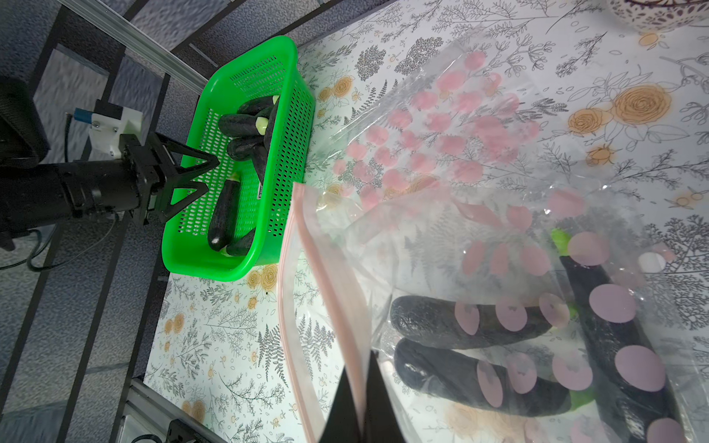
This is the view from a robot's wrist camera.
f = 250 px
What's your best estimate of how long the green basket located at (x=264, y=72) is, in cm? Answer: 37.3 cm
